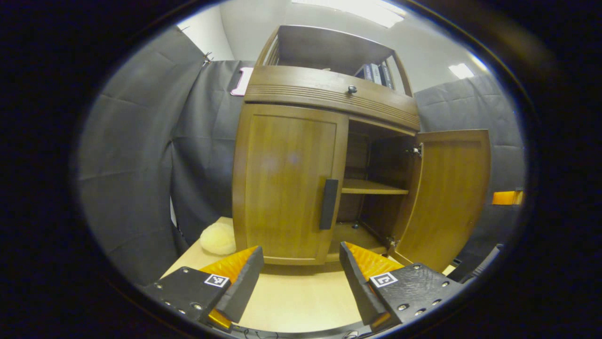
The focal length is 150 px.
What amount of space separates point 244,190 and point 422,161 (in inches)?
22.48

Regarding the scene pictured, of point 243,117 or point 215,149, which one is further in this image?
point 215,149

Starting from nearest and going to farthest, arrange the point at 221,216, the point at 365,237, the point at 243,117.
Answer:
1. the point at 243,117
2. the point at 365,237
3. the point at 221,216

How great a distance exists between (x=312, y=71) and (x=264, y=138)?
0.29m

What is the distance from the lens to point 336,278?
48.9cm

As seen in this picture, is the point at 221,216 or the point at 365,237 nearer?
the point at 365,237

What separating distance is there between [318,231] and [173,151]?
961mm

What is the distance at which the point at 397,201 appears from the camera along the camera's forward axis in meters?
0.52

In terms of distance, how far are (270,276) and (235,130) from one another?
91.5cm

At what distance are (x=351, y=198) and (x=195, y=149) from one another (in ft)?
3.33

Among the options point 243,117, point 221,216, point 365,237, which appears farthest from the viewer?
point 221,216

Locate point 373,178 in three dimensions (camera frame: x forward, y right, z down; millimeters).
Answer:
(746, 394, 40)

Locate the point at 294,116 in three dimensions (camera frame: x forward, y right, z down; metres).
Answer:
(0.373, -0.015, -0.165)

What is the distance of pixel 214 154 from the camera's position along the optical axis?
81.1 cm

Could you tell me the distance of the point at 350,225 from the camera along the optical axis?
2.605 feet

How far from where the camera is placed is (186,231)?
2.655 ft

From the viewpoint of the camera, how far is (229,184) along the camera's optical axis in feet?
2.81

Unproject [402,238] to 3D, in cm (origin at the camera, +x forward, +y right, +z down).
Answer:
(43.1, 40.0, 29.3)

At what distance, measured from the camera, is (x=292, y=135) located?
0.38 meters

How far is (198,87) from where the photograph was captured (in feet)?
2.35

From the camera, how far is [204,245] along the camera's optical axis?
1.586ft

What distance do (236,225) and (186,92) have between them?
101.6 centimetres
